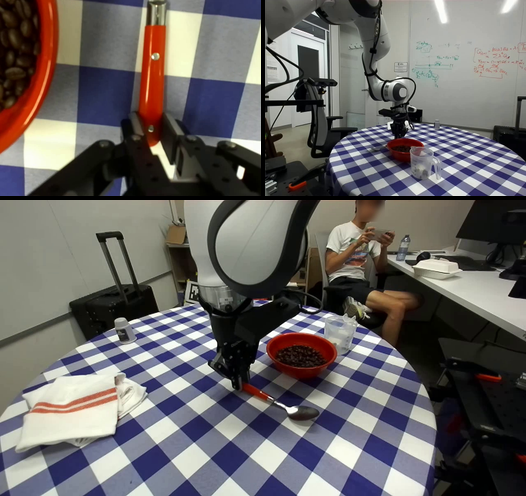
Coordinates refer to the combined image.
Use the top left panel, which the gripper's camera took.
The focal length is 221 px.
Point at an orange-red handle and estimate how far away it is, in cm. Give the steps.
Location: (154, 79)
Edge pixels: (140, 84), (163, 86)
Size in pixels = √((163 − 140)² + (86 − 84)²) = 23 px
True size ≈ 1.6 cm
Depth = focal length × true size / size in pixels = 221 × 1.6 / 23 = 15.4 cm
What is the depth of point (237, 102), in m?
0.165
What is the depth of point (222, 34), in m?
0.152
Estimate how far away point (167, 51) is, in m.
0.156
